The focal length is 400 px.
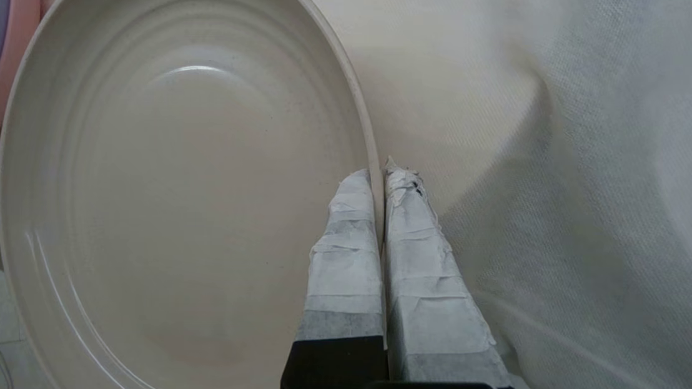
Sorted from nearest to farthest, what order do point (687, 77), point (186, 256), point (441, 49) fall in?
1. point (687, 77)
2. point (441, 49)
3. point (186, 256)

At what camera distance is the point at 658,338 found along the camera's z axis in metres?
0.14

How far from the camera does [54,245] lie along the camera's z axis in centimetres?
20.0

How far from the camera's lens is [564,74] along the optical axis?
0.455ft

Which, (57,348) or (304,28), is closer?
(304,28)

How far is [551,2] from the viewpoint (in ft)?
0.46

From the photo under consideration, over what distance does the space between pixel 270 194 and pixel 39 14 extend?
0.21 meters

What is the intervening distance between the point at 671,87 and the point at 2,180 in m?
0.28

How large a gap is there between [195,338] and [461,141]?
145mm

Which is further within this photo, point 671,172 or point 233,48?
point 233,48

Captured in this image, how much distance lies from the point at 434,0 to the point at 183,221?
5.60 inches

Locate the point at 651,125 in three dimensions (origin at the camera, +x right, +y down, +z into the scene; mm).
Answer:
(98, -22, 129)

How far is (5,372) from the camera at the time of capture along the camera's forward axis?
109.4 centimetres

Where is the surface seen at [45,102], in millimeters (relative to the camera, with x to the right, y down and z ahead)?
(-144, -44, 192)

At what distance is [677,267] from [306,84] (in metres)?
0.14

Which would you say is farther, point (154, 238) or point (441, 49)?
point (154, 238)

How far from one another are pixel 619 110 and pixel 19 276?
0.860 ft

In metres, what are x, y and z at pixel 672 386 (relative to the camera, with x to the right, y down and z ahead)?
(0.116, 0.068, 0.141)

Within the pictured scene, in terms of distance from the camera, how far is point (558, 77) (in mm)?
140

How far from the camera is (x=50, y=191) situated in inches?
7.92

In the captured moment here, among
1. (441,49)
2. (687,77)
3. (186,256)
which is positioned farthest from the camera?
(186,256)

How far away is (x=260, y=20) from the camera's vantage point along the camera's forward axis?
0.16m

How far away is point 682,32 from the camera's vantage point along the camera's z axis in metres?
0.13
